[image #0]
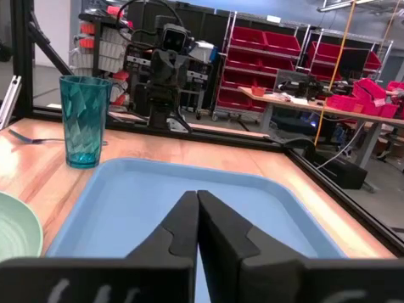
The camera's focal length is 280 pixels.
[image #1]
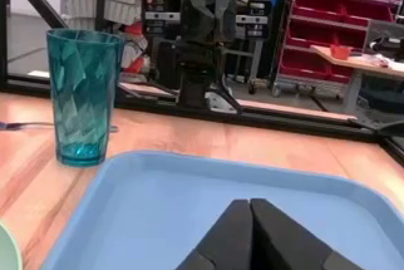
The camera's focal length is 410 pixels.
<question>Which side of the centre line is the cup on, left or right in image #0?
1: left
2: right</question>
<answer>1: left</answer>
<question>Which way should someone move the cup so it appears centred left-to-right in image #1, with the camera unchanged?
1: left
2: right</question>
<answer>2: right</answer>
